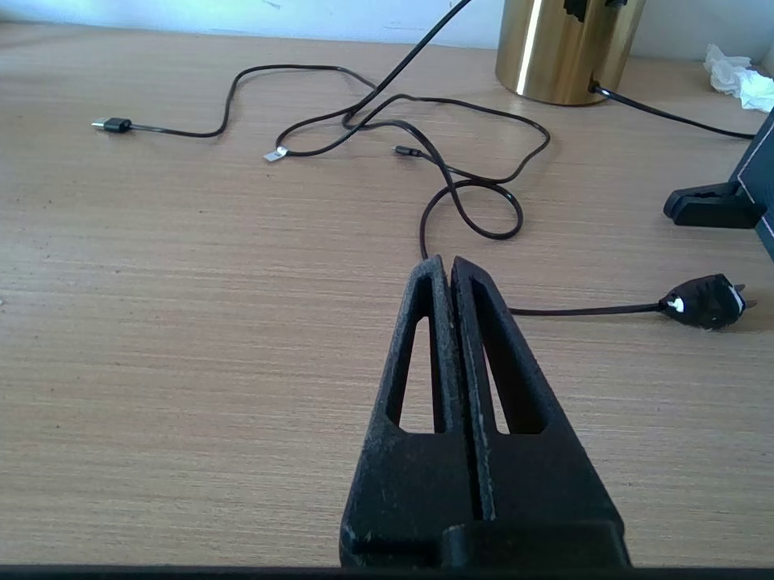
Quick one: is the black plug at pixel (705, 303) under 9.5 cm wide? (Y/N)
Y

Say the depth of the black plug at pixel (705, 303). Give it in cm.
32.5 cm

